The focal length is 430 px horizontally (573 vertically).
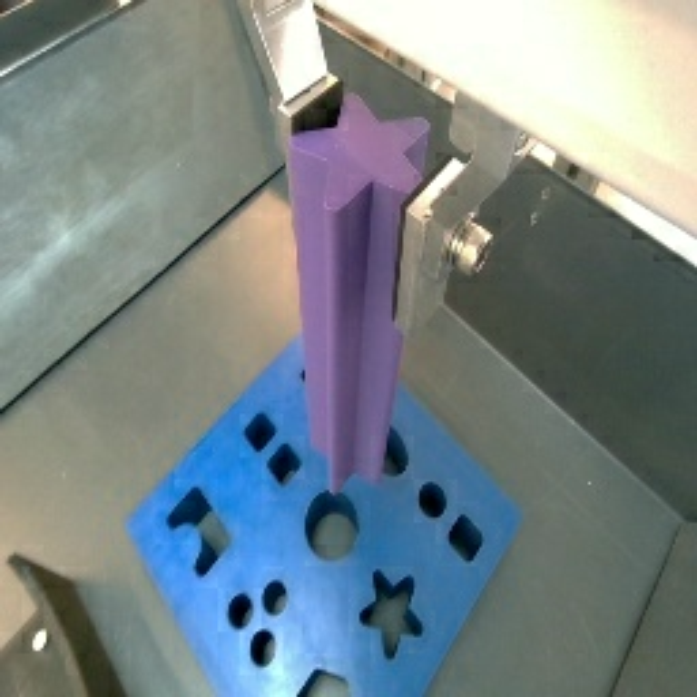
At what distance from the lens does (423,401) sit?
435 millimetres

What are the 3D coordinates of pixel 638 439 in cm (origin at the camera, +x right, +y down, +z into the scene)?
(26.7, 6.2, 37.7)

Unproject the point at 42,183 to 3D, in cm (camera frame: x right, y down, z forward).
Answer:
(-31.5, -13.0, 44.3)

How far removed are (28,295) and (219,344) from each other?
205 mm

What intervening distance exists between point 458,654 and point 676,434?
0.225 m

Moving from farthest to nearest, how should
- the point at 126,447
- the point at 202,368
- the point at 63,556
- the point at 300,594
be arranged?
the point at 202,368
the point at 126,447
the point at 63,556
the point at 300,594

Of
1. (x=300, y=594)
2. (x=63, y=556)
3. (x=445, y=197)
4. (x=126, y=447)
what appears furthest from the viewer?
(x=126, y=447)

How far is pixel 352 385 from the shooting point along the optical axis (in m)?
0.176

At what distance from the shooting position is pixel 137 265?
1.641 ft

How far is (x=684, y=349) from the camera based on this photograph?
309mm

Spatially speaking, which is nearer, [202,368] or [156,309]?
[202,368]

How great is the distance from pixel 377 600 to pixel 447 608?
62 millimetres

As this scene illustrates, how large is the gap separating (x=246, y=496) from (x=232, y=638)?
3.11 inches

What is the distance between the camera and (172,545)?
334 mm

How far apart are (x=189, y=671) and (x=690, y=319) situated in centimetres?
42.8

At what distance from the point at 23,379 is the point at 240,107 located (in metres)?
0.348

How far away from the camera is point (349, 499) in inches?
13.67

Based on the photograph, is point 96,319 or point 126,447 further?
point 96,319

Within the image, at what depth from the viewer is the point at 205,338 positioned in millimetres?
477

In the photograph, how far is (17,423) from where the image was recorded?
0.440 m

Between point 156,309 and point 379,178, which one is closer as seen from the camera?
point 379,178

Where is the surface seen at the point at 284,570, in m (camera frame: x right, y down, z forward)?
(-0.043, 0.128, 0.324)

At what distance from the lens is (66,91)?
44.0cm
